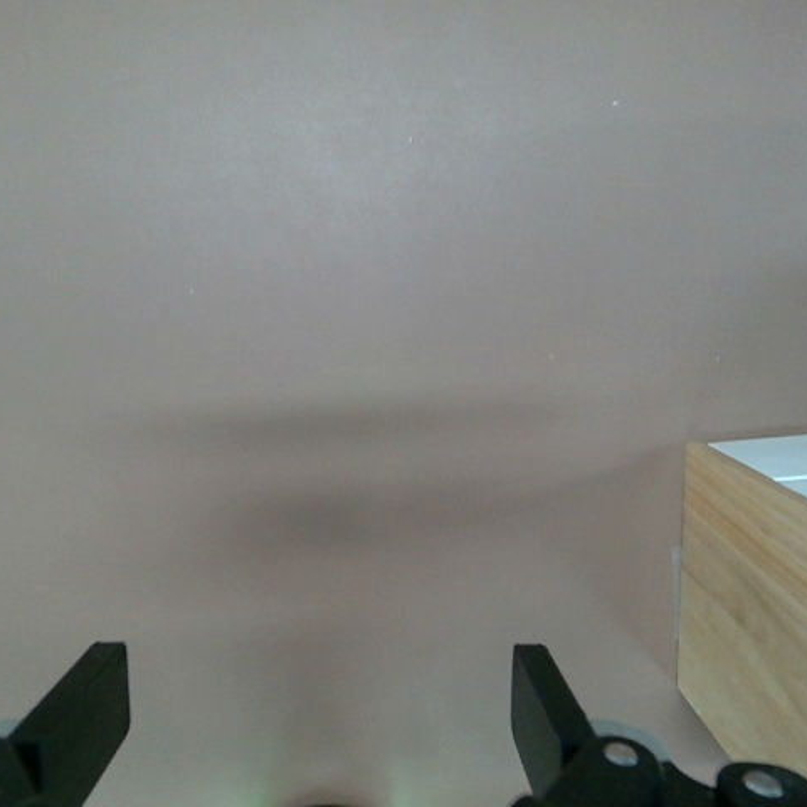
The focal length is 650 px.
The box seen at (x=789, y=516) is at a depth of forty-five centimetres.
